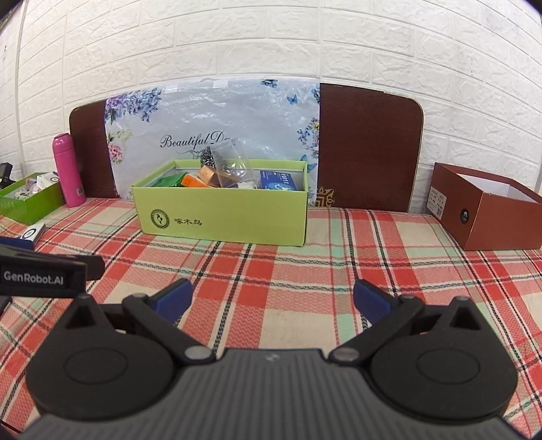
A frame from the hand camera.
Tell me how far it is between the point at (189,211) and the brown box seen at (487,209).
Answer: 48 centimetres
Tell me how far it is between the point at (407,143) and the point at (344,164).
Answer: 14 centimetres
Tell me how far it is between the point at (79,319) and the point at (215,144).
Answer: 45 centimetres
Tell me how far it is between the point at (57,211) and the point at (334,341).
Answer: 68 centimetres
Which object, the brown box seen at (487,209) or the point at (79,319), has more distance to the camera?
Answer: the brown box seen at (487,209)
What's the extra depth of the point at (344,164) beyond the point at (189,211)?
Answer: 10 centimetres
